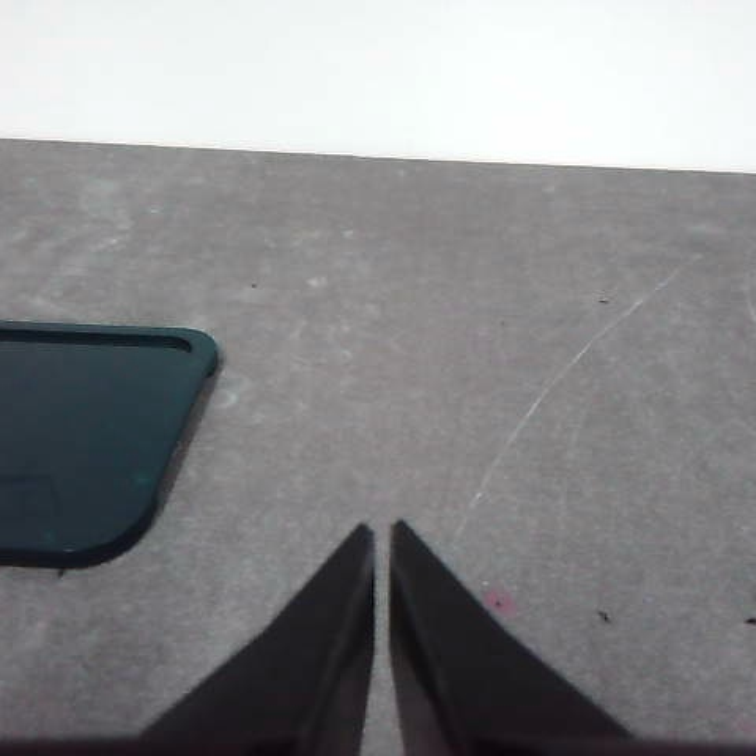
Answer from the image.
Compared with the fingertips, the black tray at (11, 443) sits off to the side by 16 cm to the left.
The gripper's remaining advance to be level with the black tray at (11, 443) is 18 cm.
